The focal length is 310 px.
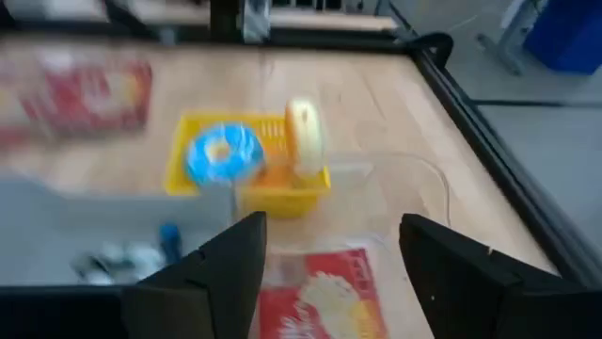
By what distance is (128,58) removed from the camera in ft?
1.608

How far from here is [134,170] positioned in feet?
1.131

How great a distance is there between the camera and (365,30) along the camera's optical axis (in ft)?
2.048

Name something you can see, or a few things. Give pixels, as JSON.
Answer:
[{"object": "blue ring", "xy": [224, 153]}]

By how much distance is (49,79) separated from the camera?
41.8cm

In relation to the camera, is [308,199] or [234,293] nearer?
[234,293]

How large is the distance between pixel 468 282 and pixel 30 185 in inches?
12.23

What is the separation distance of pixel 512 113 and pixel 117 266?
7.919 ft

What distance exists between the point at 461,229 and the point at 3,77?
0.615m

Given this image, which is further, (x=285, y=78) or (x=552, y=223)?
(x=285, y=78)

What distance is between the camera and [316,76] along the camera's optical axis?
1.695 feet

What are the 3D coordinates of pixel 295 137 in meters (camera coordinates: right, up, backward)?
(-0.006, 0.030, -0.270)

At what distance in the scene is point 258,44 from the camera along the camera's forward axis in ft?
1.803

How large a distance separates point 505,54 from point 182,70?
2.876 metres

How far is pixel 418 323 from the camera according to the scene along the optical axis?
0.867ft

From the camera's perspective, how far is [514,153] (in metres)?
1.755

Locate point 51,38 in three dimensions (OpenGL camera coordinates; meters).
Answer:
(-0.420, 0.222, -0.502)

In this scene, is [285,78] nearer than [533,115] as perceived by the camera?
Yes
